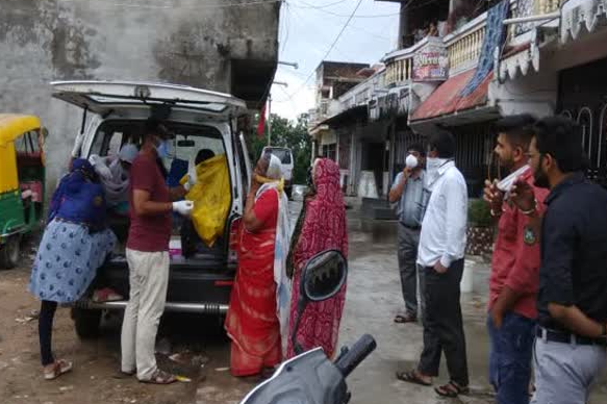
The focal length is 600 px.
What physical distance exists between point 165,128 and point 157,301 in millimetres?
1257

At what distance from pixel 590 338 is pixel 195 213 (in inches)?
136

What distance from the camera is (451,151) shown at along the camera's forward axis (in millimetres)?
4412

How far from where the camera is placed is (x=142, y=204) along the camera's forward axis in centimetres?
418

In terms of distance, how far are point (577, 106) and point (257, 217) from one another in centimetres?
542

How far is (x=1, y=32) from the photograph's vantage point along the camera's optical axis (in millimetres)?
11753

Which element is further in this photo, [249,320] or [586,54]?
[586,54]

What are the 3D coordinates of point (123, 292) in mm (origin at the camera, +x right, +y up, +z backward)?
(-1419, -708, -4791)

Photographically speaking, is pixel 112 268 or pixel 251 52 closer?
pixel 112 268

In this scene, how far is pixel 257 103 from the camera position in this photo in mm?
20588

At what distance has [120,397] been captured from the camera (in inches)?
167

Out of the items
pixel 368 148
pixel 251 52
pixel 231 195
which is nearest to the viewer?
pixel 231 195

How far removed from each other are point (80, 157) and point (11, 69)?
8.22 m

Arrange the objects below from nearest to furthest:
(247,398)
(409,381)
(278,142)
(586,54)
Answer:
(247,398) < (409,381) < (586,54) < (278,142)

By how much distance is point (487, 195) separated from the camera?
2.90m

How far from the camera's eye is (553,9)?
7153 mm

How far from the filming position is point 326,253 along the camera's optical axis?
2.07m

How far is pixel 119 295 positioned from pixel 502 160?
3120 mm

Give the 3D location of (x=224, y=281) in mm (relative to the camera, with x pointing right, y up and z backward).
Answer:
(-621, -624, -4769)

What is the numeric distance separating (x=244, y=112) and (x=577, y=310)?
12.4 feet

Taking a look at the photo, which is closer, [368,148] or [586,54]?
[586,54]

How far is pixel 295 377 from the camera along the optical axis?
1.65 metres

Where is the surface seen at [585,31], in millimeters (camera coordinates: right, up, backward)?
(2790, 1684, -5918)
